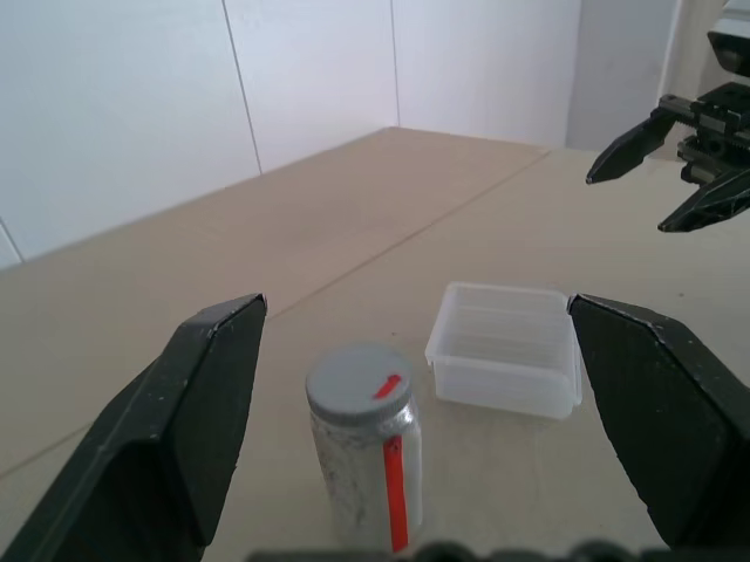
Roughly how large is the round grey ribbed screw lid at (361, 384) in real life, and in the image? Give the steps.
Actual size: about 4.8 cm
Endpoints: (306, 384), (410, 384)
Apparent size = 410 - 306 = 104 px
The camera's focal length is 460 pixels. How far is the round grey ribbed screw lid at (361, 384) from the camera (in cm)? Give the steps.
Distance = focal length * actual size / apparent size = 460 * 4.8 / 104 = 21.2 cm
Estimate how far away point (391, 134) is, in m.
1.037
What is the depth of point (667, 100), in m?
0.316
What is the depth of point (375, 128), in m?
1.012
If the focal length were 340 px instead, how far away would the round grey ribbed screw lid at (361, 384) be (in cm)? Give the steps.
Distance = focal length * actual size / apparent size = 340 * 4.8 / 104 = 15.7 cm
